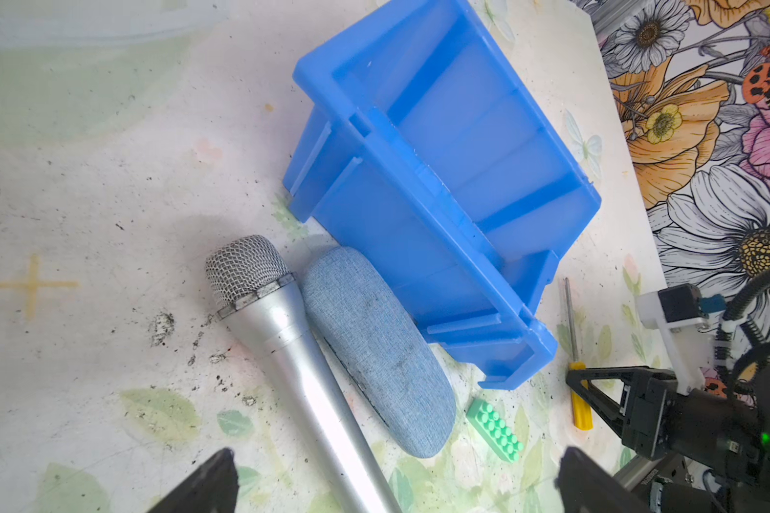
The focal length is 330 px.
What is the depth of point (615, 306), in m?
0.481
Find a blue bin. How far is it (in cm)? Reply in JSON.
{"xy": [435, 172], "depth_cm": 33.3}
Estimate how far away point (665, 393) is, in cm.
29.4
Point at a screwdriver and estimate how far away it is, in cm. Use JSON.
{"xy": [583, 418], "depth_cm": 37.3}
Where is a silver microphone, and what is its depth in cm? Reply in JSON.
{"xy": [250, 277], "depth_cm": 18.2}
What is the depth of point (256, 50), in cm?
26.0
